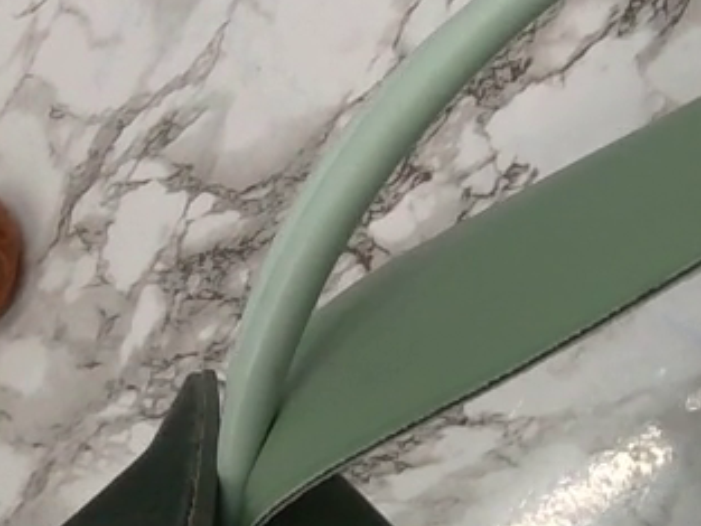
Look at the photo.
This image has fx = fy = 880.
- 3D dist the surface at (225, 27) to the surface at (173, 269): 5 in
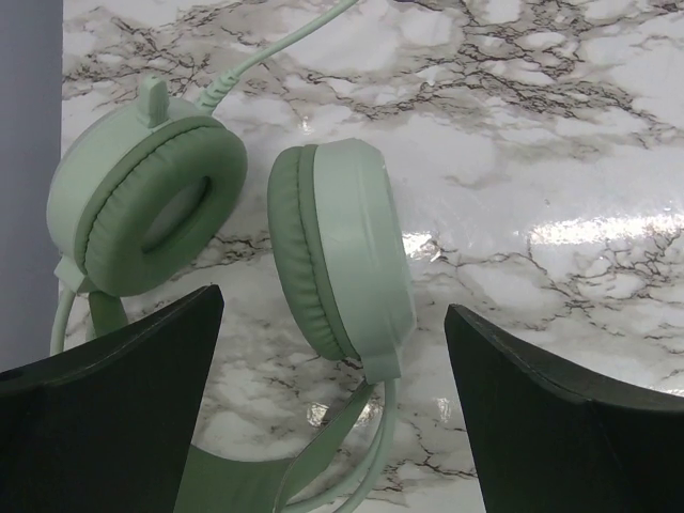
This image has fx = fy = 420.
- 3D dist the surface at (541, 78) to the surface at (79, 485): 11 in
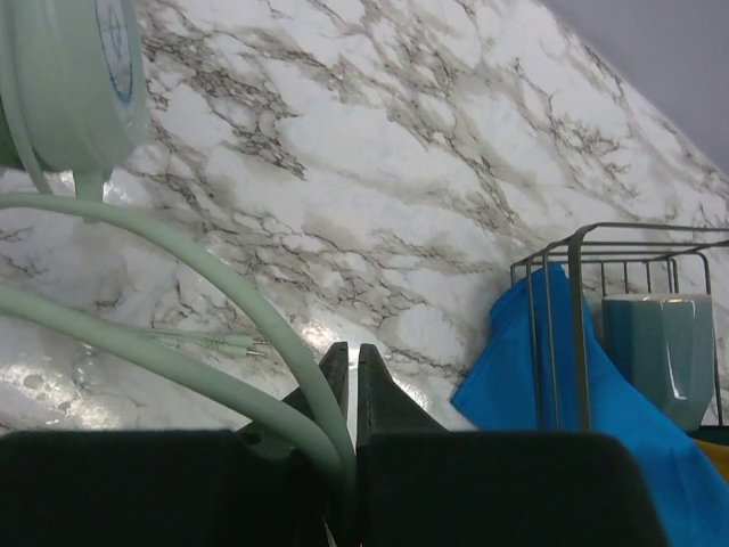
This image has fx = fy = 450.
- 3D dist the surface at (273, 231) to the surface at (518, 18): 14 in
